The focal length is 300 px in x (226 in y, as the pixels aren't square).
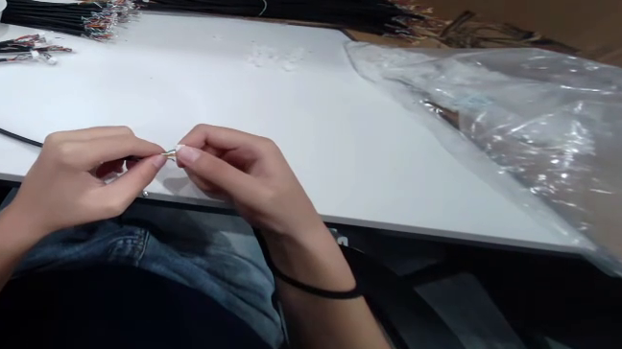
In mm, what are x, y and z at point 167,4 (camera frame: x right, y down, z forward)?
(-167, -348, 424)

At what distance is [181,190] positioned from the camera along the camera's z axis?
0.246 m

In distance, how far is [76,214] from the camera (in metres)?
0.158

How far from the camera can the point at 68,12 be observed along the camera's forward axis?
0.900 ft

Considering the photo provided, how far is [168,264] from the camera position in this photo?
343mm

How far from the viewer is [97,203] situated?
0.161 metres

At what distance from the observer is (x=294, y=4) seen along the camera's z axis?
55.4 cm

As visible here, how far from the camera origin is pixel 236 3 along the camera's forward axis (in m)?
0.487

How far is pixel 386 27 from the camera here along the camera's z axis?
65.5 centimetres

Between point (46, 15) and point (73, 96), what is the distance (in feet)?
0.614

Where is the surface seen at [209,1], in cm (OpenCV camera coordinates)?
(-10.8, -35.7, 45.6)

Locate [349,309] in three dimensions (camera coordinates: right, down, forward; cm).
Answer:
(1.5, 10.9, 27.7)

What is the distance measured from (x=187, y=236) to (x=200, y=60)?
0.933 ft

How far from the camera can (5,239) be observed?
14.8cm

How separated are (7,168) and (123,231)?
174 millimetres
